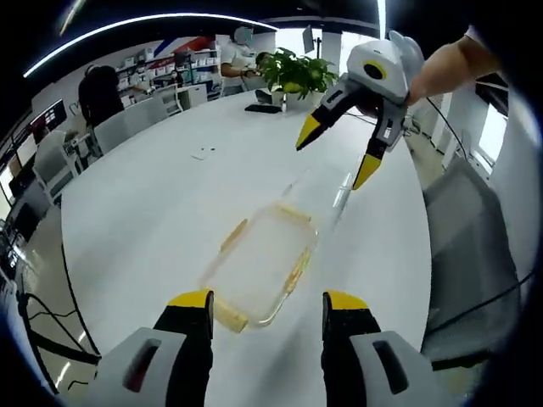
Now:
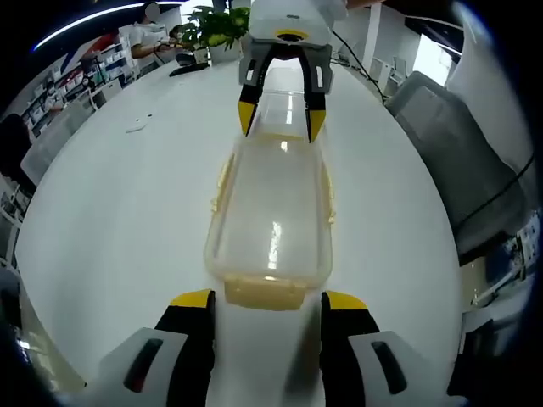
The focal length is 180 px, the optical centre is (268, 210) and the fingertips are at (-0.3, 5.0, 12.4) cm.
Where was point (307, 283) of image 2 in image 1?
[247, 318]
